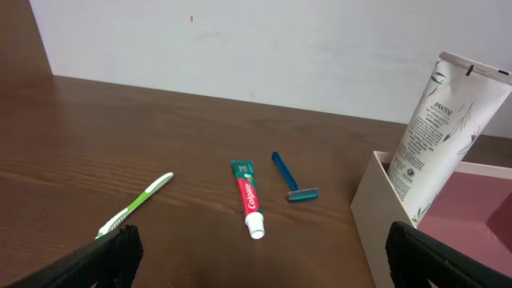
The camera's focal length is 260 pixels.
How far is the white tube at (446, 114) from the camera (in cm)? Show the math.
True span ≈ 13.1 cm
Edges: (394, 188), (482, 64)
Apparent span = √((482 − 394)² + (188 − 64)²) = 152 px
Distance = focal length × true span ÷ apparent span = 260 × 13.1 ÷ 152 = 22.4 cm
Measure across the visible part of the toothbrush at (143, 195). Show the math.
True span ≈ 11.9 cm
Edges: (95, 238), (171, 172)
Apparent span = √((171 − 95)² + (238 − 172)²) = 101 px
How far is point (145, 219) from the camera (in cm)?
30.3
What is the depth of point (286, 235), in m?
0.305
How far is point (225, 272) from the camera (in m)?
0.257
